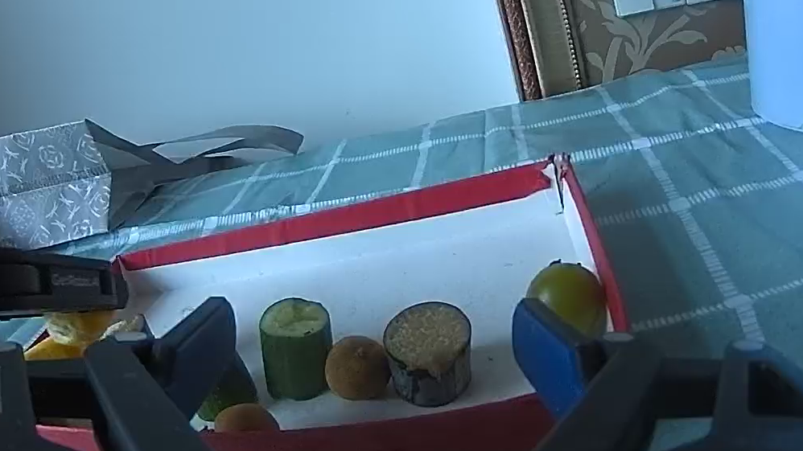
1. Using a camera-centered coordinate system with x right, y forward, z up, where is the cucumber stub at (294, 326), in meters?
(-0.035, 0.260, -0.074)
